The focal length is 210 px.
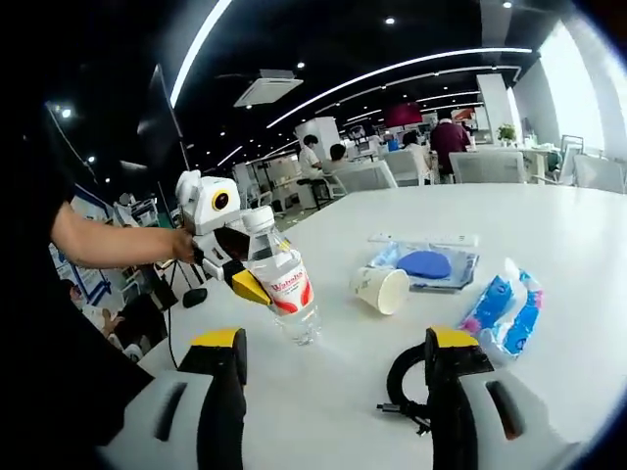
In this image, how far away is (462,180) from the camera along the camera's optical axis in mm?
980

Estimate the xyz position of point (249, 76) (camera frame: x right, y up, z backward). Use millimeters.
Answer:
(-1248, 2447, -2244)

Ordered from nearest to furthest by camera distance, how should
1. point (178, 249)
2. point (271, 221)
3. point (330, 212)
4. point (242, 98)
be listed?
point (271, 221)
point (178, 249)
point (330, 212)
point (242, 98)

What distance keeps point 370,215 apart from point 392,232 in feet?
0.669

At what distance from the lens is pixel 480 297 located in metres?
0.256

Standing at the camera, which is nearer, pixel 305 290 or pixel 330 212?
pixel 305 290

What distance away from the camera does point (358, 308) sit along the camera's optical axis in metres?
0.352

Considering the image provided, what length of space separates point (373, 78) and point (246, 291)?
17.088ft

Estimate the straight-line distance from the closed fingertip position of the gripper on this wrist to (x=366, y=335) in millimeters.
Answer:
192

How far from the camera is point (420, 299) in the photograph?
322 mm

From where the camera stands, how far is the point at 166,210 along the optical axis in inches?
51.84

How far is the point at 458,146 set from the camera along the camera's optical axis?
1951mm

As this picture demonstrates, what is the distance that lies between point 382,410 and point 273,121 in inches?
229.41

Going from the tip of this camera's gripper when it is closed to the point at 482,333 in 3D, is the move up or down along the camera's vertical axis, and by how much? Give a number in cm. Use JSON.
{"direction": "down", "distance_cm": 5.3}

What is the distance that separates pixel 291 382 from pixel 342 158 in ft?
8.977

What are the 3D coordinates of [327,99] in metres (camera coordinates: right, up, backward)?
(-0.114, 3.654, -4.570)

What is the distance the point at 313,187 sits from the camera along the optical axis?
3793 millimetres

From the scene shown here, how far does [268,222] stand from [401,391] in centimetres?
23.8

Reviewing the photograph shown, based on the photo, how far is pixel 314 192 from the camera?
3.818m

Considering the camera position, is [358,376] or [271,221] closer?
[271,221]

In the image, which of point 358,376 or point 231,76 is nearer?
point 358,376

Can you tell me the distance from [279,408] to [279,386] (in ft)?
0.128

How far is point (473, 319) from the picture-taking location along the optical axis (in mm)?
221

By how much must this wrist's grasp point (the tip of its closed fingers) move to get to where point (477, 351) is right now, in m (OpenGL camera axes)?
(0.055, 0.004, 0.060)

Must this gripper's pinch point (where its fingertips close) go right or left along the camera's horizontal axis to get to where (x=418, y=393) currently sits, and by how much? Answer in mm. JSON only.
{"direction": "right", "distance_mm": 89}

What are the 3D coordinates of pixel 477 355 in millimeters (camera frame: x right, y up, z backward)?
(64, -52, -64)

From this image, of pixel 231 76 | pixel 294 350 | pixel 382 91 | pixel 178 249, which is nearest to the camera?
pixel 178 249
